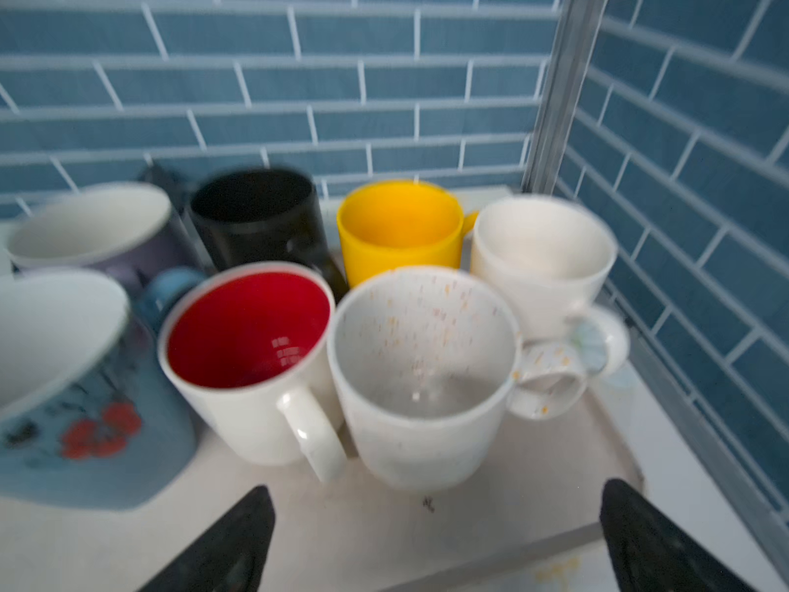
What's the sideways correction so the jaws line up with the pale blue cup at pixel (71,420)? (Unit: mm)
left: 135 mm
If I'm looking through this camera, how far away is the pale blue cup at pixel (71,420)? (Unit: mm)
125 mm
